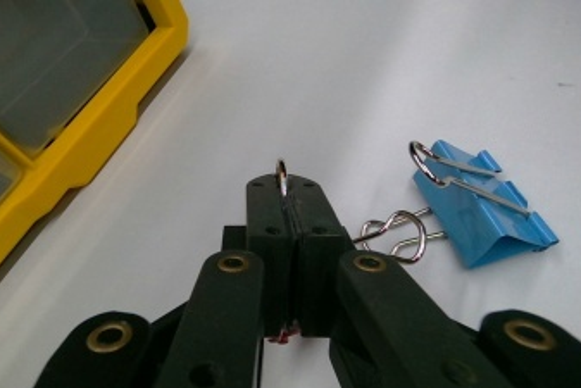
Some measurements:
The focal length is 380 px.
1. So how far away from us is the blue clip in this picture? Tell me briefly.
11.0 cm or so.
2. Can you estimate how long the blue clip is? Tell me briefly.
Roughly 4.6 cm at its longest.
